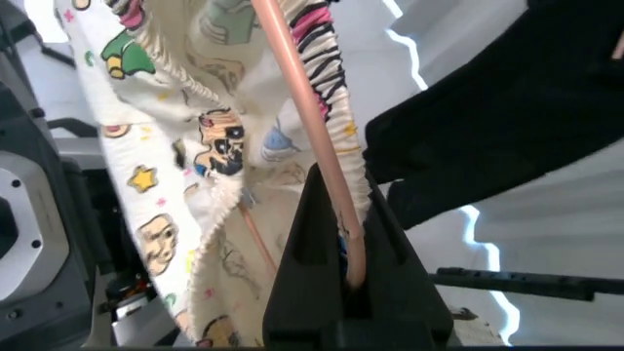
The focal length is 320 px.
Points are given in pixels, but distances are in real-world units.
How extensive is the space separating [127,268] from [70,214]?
449 millimetres

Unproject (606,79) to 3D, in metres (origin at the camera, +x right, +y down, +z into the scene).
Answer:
(0.278, -0.090, 0.291)

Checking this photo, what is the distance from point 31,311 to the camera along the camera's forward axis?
0.959 feet

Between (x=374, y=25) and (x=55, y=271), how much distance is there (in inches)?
57.47

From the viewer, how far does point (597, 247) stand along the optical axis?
991 millimetres

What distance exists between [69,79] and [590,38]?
3.863ft

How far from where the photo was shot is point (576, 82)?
31.6 cm

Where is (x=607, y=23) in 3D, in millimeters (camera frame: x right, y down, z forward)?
(310, -158, 324)

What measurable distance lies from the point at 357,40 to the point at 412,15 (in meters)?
0.255

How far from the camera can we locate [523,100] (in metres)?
0.368

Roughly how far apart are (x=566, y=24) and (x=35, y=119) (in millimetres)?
624

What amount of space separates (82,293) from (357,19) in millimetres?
1421

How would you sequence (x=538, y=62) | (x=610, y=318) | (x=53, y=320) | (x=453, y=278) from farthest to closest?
(x=610, y=318)
(x=453, y=278)
(x=538, y=62)
(x=53, y=320)

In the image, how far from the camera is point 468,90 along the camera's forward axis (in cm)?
48.5

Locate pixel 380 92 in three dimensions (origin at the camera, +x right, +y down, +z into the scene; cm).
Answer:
(30.0, -35.7, 134.5)

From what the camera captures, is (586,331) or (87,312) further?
(586,331)

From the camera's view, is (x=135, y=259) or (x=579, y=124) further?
(x=135, y=259)

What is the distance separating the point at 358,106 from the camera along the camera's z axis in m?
1.286

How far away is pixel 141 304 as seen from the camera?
2.348ft

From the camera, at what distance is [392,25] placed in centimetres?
141.9

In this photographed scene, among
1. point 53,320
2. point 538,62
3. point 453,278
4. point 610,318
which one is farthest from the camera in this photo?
point 610,318

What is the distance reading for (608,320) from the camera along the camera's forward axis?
99.5 cm

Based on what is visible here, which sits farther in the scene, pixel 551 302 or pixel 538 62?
pixel 551 302
